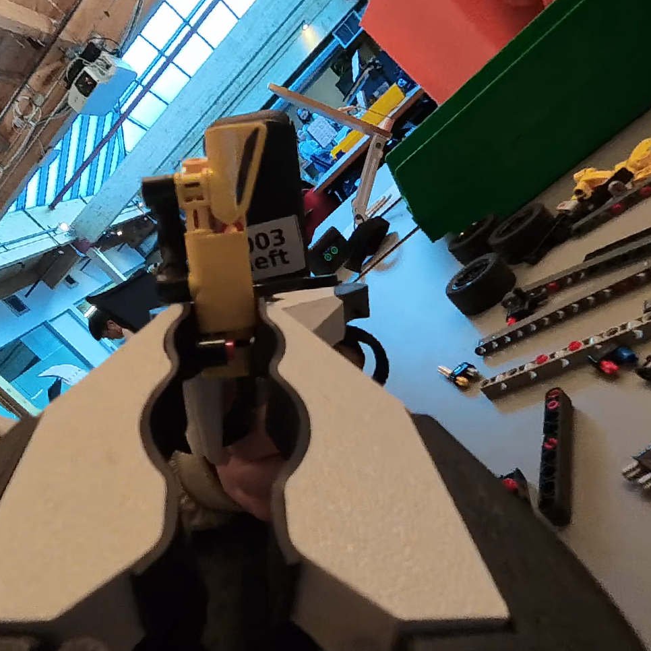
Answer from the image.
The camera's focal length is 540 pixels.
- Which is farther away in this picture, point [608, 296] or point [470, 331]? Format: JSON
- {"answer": "point [470, 331]"}
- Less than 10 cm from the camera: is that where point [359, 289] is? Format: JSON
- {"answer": false}
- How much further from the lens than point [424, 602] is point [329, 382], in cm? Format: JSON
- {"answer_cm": 3.8}
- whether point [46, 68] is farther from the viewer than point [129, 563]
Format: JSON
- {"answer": true}
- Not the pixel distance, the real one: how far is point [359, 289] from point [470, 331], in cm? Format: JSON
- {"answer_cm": 19.9}
